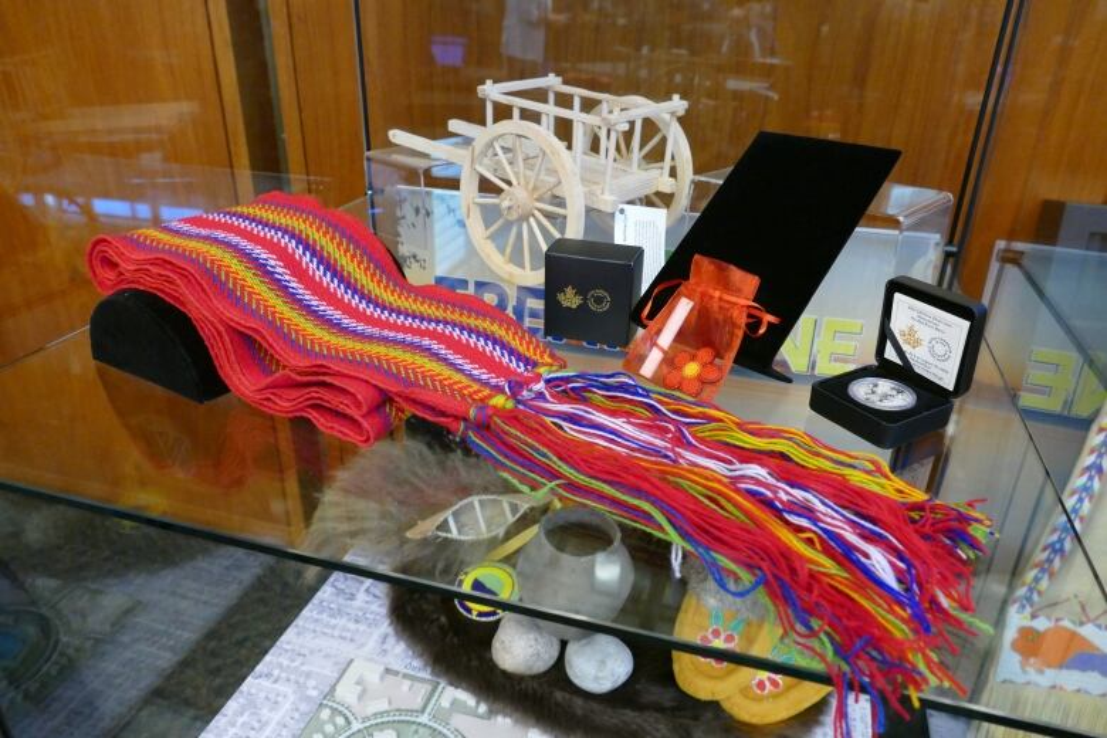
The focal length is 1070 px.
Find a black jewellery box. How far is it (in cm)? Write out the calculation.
Position in the image: (909, 366)
Endpoints: (853, 432), (965, 297)
Apparent size = √((965 − 853)² + (432 − 297)²) = 175 px
Actual size ≈ 11.3 cm
Depth = focal length × actual size ÷ apparent size = 1070 × 11.3 ÷ 175 = 69.1 cm
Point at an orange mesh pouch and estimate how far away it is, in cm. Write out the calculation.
Position in the image: (698, 329)
Endpoints: (652, 381), (748, 273)
Apparent size = √((748 − 652)² + (381 − 273)²) = 144 px
Actual size ≈ 10.0 cm
Depth = focal length × actual size ÷ apparent size = 1070 × 10.0 ÷ 144 = 74.3 cm
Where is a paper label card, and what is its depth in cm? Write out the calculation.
Position in the image: (927, 339)
Endpoints: (893, 295), (955, 383)
Apparent size = √((955 − 893)² + (383 − 295)²) = 108 px
Actual size ≈ 7.0 cm
Depth = focal length × actual size ÷ apparent size = 1070 × 7.0 ÷ 108 = 69.4 cm
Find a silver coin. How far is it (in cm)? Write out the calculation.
Position in the image: (882, 393)
Endpoints: (847, 388), (917, 399)
Apparent size = √((917 − 847)² + (399 − 388)²) = 71 px
Actual size ≈ 4.6 cm
Depth = focal length × actual size ÷ apparent size = 1070 × 4.6 ÷ 71 = 69.3 cm
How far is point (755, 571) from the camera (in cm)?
55.1
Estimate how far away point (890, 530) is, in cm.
56.3
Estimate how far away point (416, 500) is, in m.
0.64
